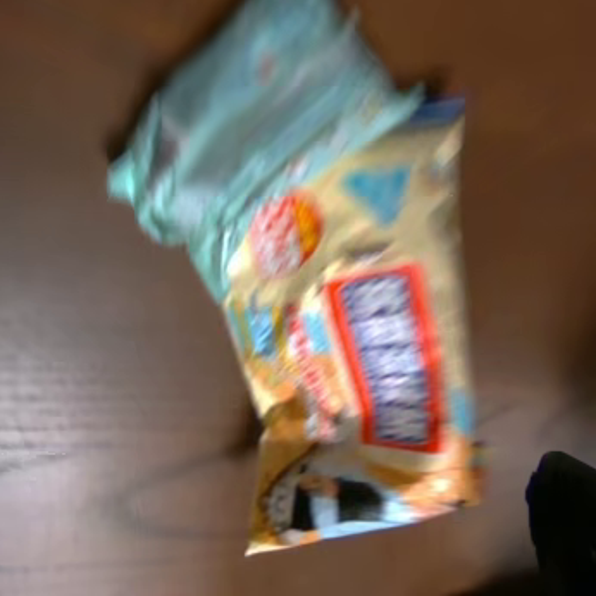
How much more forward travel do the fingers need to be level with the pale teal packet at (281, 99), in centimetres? About 15.1 cm.
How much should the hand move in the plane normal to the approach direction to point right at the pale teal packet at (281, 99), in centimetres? 1.3 cm to the right, 4.3 cm up.
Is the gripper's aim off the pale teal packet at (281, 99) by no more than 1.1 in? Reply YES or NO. NO.
